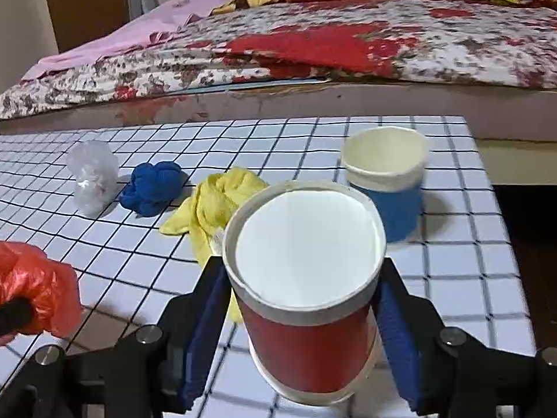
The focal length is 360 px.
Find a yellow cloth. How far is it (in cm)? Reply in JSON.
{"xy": [218, 195], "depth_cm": 29.4}
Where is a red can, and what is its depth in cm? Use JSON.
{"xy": [305, 245], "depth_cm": 11.1}
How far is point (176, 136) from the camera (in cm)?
53.5
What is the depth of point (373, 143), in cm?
27.2
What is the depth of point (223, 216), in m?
0.285
